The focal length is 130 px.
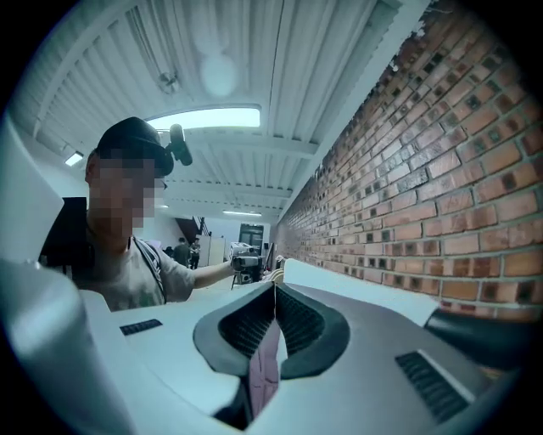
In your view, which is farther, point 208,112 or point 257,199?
point 257,199

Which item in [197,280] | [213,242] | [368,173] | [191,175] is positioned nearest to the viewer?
[197,280]

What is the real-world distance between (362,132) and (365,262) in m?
0.731

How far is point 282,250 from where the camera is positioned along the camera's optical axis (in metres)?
3.101

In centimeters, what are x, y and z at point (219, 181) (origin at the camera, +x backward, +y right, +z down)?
(-275.1, -128.2, -87.2)

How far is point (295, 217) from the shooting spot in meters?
2.092

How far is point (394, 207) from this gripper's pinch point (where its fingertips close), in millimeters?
587

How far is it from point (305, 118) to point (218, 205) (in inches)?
152.14

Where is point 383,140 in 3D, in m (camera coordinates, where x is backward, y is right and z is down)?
(-0.451, 0.513, -0.376)

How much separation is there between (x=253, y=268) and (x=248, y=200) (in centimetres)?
361.5

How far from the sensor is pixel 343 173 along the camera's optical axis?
2.676 feet

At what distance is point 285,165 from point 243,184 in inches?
47.86

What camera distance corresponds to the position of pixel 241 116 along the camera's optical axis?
2.617ft

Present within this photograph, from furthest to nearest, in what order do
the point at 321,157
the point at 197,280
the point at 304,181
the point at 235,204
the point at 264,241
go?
the point at 264,241, the point at 235,204, the point at 304,181, the point at 321,157, the point at 197,280

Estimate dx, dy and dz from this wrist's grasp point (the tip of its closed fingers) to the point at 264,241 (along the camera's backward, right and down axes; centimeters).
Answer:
(-547.2, -48.1, 91.7)

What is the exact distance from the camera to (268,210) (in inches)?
167.88

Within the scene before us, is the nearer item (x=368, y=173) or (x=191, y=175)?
(x=368, y=173)

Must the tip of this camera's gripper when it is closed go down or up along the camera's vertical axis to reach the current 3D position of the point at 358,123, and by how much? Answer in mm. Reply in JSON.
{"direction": "up", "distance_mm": 655}

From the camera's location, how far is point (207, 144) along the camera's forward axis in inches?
53.92

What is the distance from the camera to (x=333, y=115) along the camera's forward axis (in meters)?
1.060

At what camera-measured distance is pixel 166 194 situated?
357.6 cm

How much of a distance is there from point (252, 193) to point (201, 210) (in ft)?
7.977

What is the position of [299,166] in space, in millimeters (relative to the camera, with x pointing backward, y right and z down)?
(-2032, 391, -886)

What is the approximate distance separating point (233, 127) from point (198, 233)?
6.353 m

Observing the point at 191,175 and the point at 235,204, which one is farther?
the point at 235,204

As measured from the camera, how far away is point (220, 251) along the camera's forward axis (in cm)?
622.0

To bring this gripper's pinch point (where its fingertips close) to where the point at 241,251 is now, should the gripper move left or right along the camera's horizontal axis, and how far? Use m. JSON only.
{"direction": "left", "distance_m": 0.117}
